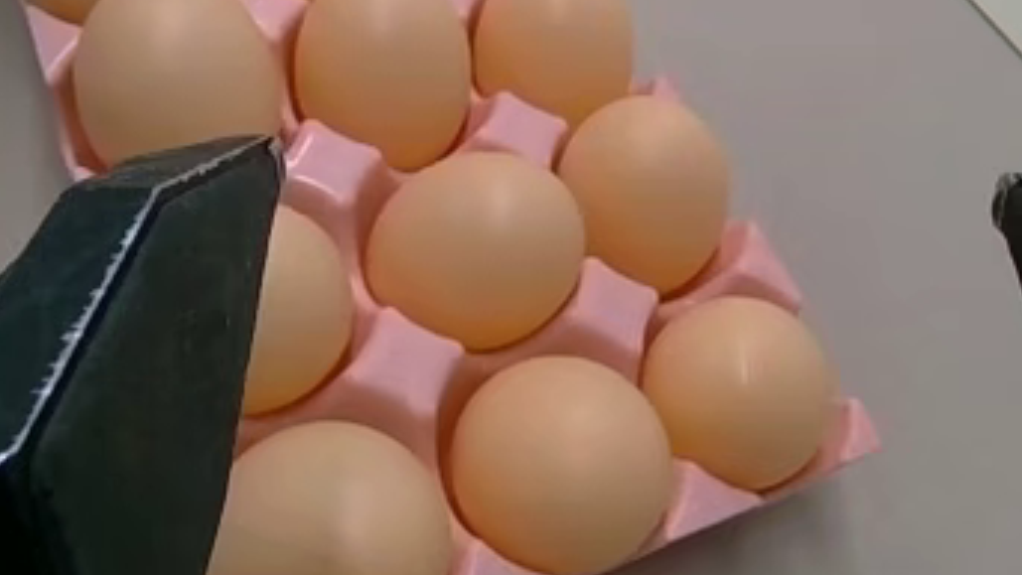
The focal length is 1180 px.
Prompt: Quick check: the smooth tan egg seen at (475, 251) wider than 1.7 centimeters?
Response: Yes.

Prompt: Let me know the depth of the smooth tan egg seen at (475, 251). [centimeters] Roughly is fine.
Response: 23

